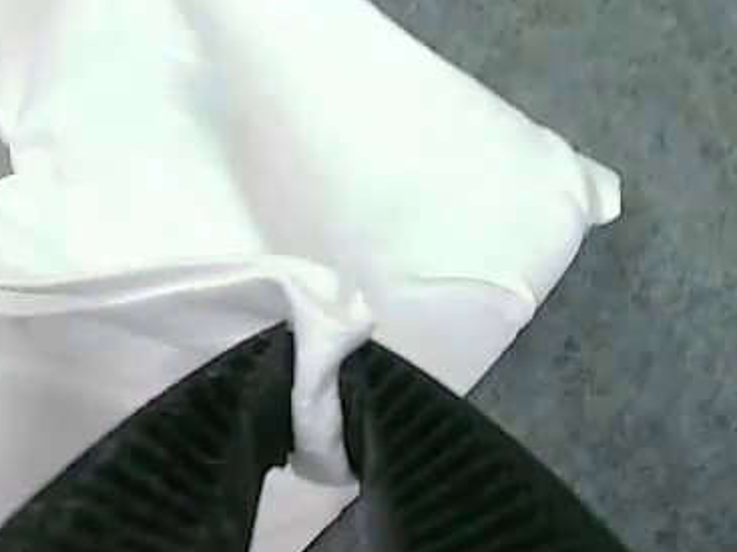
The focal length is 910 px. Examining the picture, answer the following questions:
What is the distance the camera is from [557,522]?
9.4cm

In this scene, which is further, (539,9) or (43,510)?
(539,9)

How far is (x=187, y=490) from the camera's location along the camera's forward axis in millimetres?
98

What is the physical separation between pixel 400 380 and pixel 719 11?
252mm

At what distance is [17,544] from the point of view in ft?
0.293

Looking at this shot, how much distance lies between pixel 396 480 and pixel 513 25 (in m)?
0.235

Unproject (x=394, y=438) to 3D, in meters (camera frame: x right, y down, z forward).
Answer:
(0.003, 0.019, 0.109)

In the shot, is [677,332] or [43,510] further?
[677,332]

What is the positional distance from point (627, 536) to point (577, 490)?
0.078 feet

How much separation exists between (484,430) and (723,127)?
245mm

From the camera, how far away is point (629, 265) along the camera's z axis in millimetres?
312

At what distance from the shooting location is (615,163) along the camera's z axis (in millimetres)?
310

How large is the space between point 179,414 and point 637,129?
243 mm

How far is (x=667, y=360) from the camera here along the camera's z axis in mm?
315

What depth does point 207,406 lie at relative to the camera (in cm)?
11.2

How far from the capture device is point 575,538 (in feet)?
0.300

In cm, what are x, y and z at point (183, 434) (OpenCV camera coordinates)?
(-2.1, 1.8, 10.6)

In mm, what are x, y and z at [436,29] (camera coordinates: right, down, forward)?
(23, -83, 302)

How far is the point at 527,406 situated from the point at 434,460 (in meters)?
0.209

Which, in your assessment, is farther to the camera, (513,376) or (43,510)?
(513,376)

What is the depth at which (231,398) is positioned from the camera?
0.374 ft
